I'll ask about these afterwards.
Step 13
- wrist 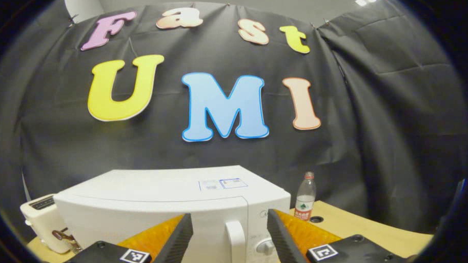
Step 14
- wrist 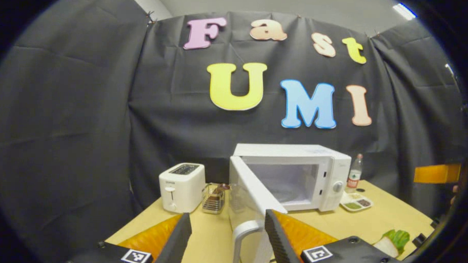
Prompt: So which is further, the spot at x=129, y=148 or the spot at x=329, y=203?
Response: the spot at x=129, y=148

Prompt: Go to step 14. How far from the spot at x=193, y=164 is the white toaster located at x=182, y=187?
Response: 7.4 inches

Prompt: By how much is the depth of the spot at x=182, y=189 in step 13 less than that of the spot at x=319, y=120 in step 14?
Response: 24.7 inches

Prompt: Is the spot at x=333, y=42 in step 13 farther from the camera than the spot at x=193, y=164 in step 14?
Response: yes

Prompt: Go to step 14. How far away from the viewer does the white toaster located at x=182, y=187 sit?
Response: 21.0 inches

